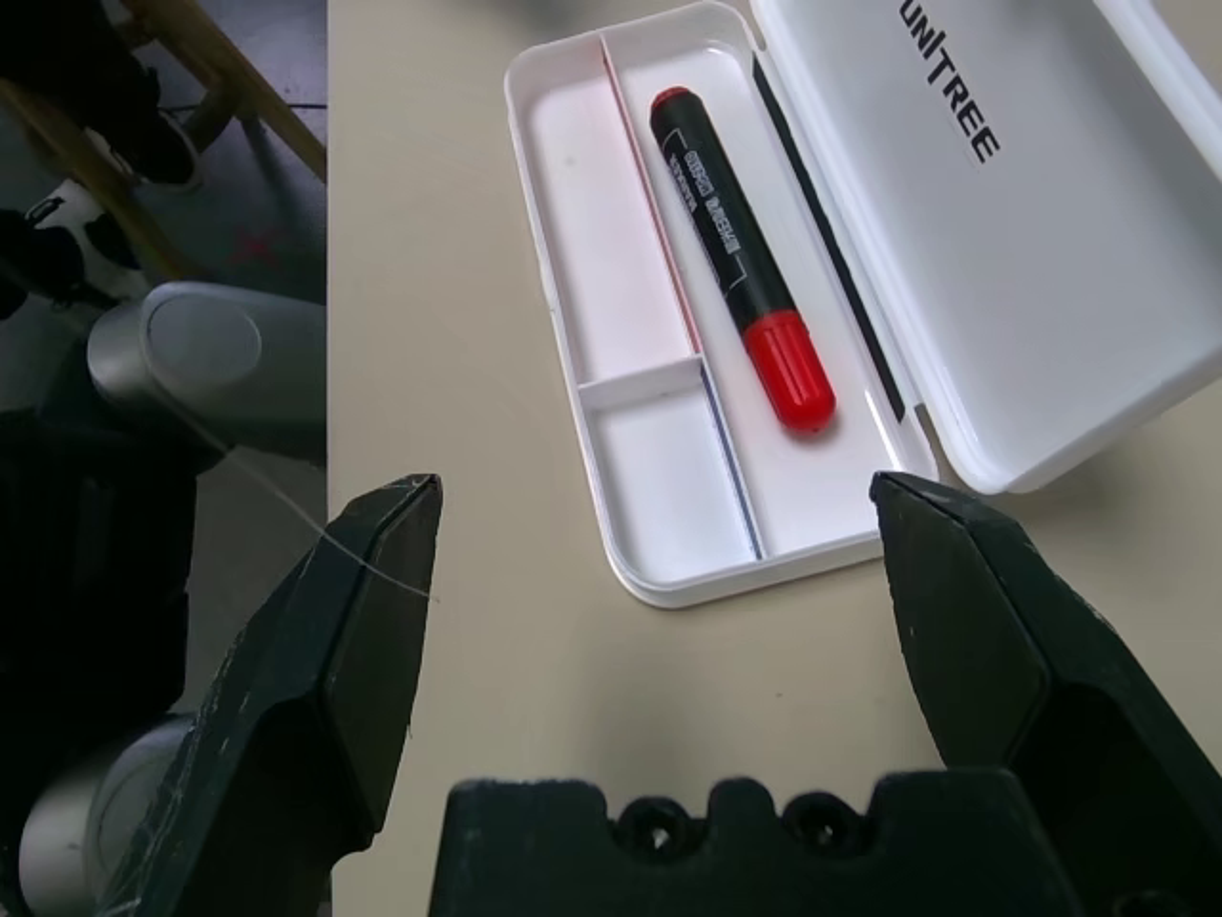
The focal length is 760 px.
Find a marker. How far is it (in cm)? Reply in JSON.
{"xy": [774, 333], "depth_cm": 20.5}
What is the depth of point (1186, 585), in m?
0.180
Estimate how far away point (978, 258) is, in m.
0.174
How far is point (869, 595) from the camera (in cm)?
19.1
